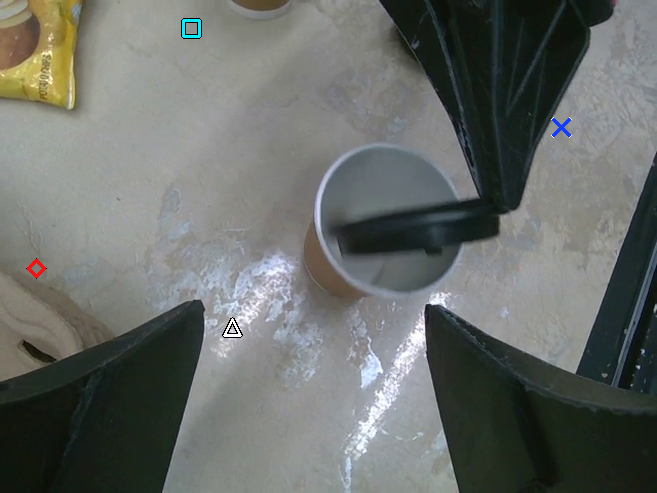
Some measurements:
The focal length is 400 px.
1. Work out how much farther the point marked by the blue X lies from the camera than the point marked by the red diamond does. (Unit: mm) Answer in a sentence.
The point marked by the blue X is 118 mm farther back.
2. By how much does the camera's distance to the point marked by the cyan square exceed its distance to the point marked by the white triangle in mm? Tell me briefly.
Close to 70 mm.
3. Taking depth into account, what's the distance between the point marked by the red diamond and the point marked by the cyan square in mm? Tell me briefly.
Estimated: 233 mm.
